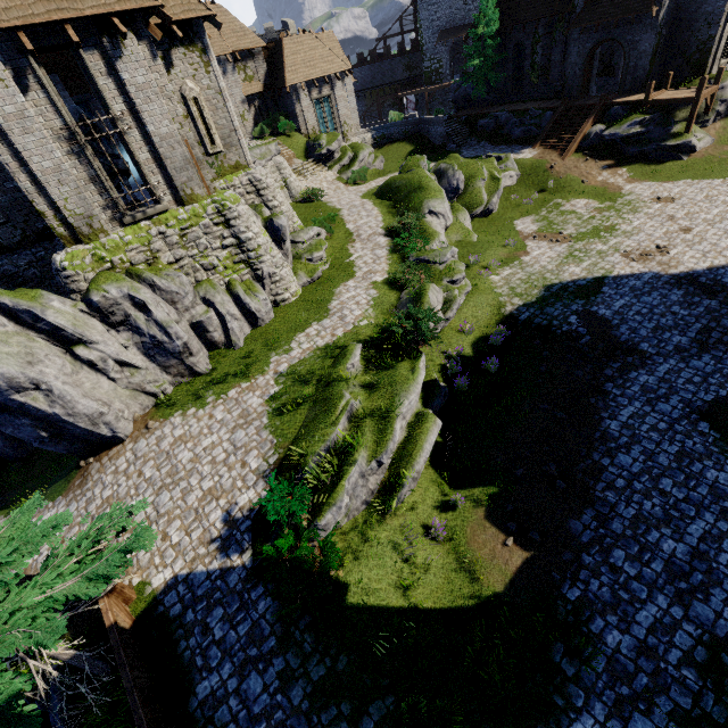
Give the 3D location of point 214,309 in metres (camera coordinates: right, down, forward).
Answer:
(-6.28, -2.27, 15.27)

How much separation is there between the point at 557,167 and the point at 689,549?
1093 inches

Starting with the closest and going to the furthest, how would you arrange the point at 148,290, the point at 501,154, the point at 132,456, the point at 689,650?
the point at 689,650
the point at 132,456
the point at 148,290
the point at 501,154

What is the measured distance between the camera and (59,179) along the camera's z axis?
39.6 feet

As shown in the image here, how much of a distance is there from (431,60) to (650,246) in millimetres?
48585

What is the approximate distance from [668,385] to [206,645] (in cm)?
1600

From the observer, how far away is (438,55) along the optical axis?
50375 millimetres

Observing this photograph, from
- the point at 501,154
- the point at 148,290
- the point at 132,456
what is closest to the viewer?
the point at 132,456

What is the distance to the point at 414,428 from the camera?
39.0 feet

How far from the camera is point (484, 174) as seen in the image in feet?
85.6

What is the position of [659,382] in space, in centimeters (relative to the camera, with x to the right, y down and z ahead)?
(1038, 66, 1280)

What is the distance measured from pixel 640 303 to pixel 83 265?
72.6 ft

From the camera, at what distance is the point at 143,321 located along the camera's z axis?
43.2 feet

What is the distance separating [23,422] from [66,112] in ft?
33.3

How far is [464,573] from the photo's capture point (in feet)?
31.4

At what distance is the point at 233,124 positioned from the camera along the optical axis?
1730 centimetres

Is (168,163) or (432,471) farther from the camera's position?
(168,163)

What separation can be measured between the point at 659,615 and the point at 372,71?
218ft

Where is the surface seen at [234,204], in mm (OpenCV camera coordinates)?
(-5423, -6713, 15289)

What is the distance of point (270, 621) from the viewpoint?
863 centimetres

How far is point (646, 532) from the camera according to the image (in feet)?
30.7

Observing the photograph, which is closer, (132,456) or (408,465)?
(408,465)

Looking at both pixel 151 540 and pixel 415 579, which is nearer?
pixel 151 540
